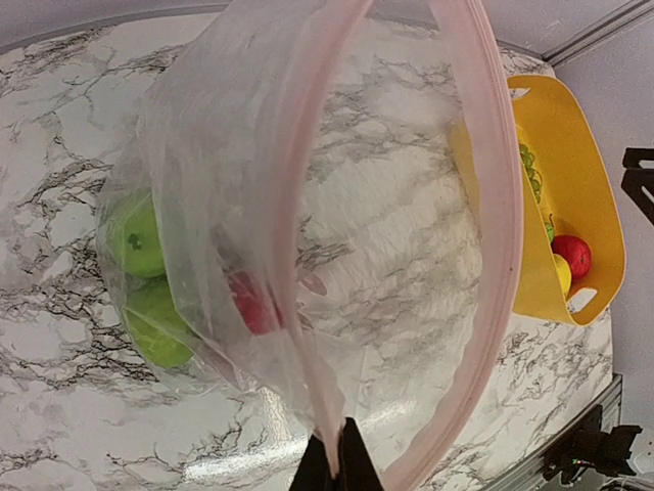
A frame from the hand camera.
Looking through the camera, the surface at 118,365 is about 273 mm away.
The camera sees the surface at 138,388 at a depth of 277 mm.
The surface at 501,459 and the surface at 44,144 differ in depth, and the closer of them is the surface at 44,144.
